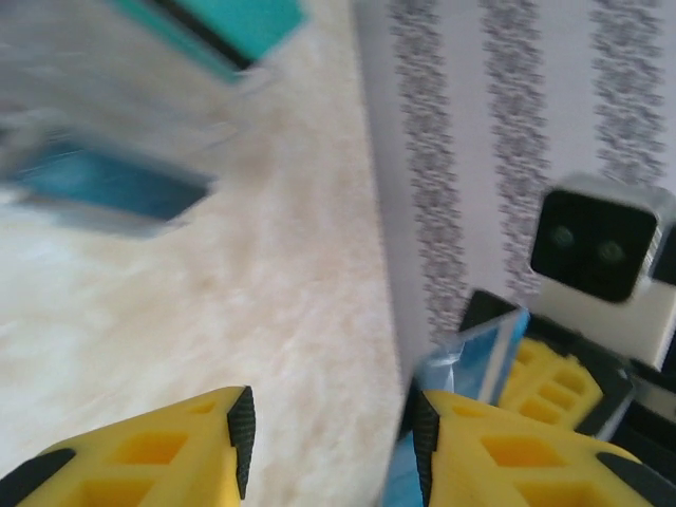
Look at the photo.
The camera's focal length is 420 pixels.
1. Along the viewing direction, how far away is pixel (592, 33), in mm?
546 mm
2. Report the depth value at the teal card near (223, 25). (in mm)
180 mm
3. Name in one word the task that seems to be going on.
Grasping
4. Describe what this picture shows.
A pair of yellow gripper fingers with black tips reaches over a pale mottled surface, with blurry teal and blue items on the left and another yellow and black device on the right in front of a grey patterned striped background.
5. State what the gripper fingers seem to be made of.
They seem to be made of plastic.
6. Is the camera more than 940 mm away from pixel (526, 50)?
no
